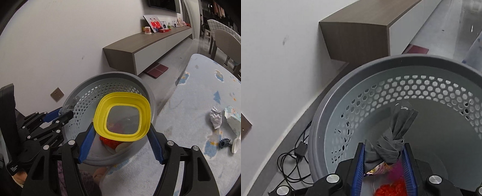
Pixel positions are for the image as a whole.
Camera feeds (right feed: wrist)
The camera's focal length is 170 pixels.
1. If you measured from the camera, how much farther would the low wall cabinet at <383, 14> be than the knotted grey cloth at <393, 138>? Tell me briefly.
My estimate is 47.7 cm.
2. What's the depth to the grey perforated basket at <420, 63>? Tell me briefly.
Around 25.1 cm.
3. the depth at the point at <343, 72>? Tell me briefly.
90.6 cm from the camera.
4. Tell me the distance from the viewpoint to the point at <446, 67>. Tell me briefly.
23.6 cm, roughly.
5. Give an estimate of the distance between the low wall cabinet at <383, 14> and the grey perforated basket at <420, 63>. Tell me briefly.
Somewhere around 44.3 cm.
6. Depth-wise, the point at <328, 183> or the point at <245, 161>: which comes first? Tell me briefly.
That's the point at <328, 183>.
